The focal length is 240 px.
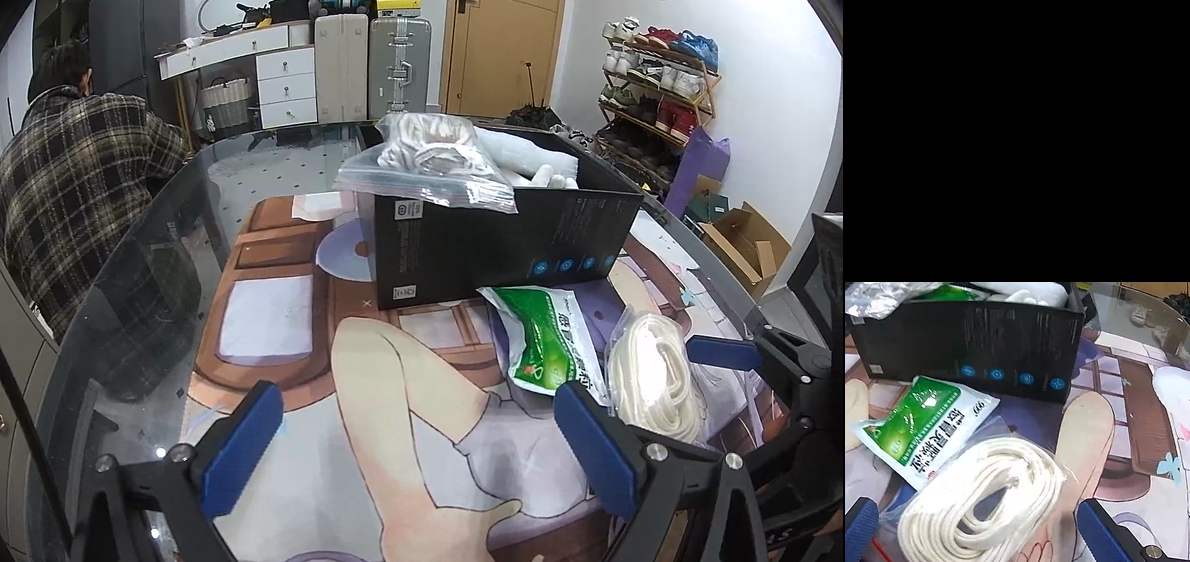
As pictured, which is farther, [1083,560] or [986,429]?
[986,429]

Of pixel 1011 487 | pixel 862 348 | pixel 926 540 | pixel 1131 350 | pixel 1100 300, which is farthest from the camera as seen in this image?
pixel 1100 300

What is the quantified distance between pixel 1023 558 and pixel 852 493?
0.110 metres

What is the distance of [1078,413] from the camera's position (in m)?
0.177

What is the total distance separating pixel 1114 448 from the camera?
0.516ft

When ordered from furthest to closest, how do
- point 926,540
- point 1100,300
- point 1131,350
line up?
point 1100,300 > point 1131,350 > point 926,540

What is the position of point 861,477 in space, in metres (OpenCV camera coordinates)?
(-0.099, 0.036, 0.129)

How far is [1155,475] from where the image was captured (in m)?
0.145

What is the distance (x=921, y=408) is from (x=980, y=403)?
0.135 ft

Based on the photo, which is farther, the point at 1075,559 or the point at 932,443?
the point at 932,443

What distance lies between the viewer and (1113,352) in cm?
24.0

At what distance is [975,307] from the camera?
0.134 metres

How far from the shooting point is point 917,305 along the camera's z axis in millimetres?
135

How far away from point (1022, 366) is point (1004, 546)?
113 millimetres

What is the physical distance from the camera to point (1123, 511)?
0.419 ft

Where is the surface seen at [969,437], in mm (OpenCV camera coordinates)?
(-31, 10, 155)

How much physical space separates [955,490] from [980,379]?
0.313 feet

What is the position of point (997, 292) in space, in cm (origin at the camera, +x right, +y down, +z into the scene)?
(-1.4, -12.3, 20.6)

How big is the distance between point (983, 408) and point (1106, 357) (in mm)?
144

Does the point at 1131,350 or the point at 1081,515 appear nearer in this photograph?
the point at 1081,515

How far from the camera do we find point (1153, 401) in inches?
7.63

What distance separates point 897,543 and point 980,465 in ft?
0.210

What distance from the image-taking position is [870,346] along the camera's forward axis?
0.538ft
